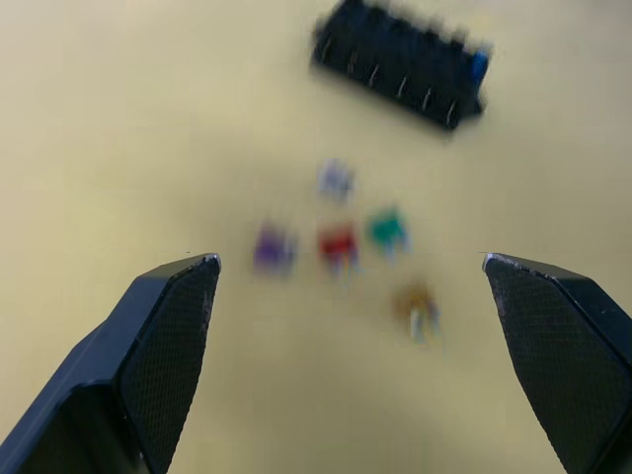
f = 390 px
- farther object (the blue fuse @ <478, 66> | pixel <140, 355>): blue fuse @ <478, 66>
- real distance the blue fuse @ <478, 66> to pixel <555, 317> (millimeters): 192
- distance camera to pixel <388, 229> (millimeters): 196
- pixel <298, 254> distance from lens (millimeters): 181
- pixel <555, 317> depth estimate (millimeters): 74
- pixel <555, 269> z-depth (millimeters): 82
